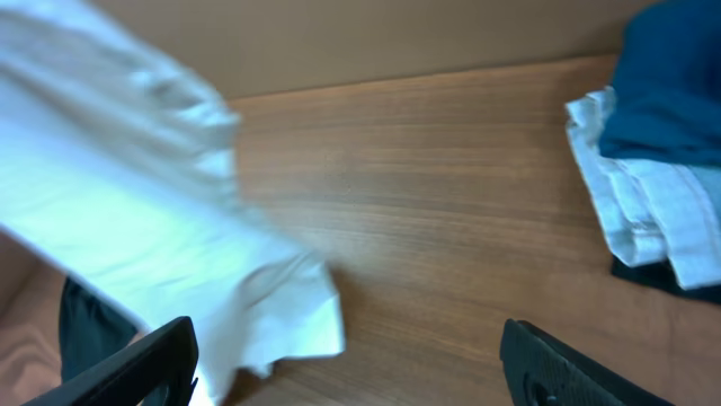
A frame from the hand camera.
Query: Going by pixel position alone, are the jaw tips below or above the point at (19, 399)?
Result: In the 2D image, the jaw tips are above the point at (19, 399).
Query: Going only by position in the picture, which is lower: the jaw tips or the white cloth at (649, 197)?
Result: In the picture, the jaw tips appear lower than the white cloth at (649, 197).
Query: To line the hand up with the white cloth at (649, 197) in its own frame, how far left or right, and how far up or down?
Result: Shift 22.7 cm right and 4.3 cm down.
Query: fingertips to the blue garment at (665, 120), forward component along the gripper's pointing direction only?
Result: 21.7 cm from the fingertips.
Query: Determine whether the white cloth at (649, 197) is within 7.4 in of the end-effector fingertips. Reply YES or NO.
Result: NO
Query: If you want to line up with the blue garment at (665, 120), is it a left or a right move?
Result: right
